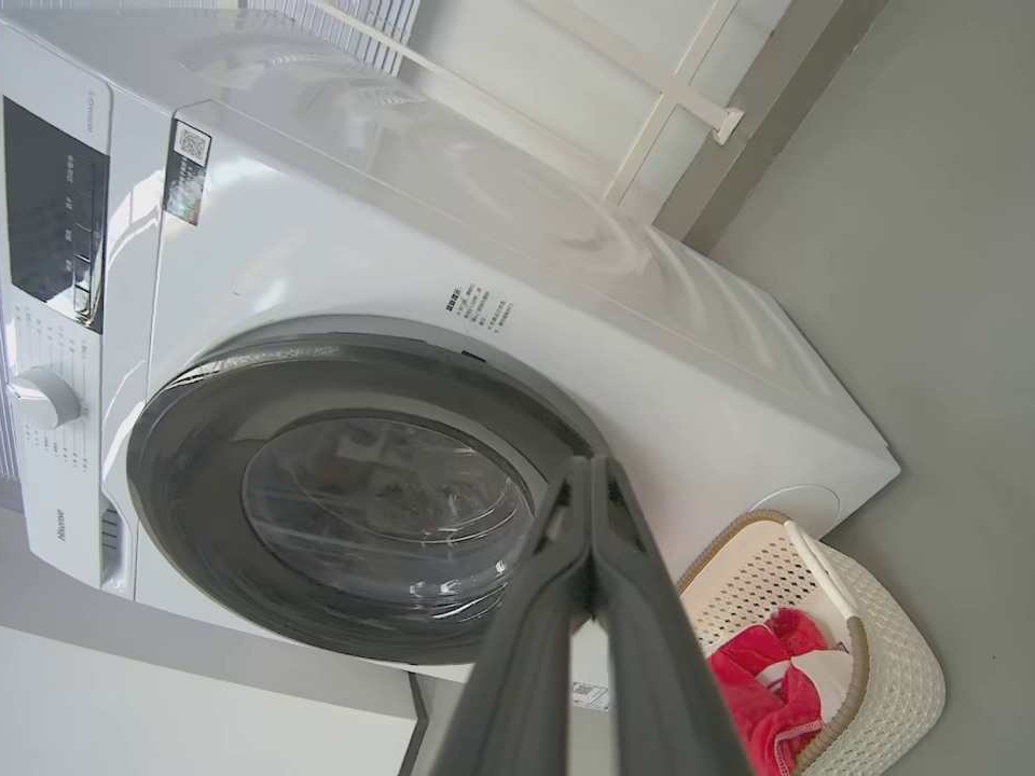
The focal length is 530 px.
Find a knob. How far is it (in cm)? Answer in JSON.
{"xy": [46, 398], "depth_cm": 44.2}
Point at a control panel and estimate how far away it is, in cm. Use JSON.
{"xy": [51, 216], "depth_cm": 36.6}
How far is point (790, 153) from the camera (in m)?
1.058
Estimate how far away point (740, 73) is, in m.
1.231
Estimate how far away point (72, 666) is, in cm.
155.0
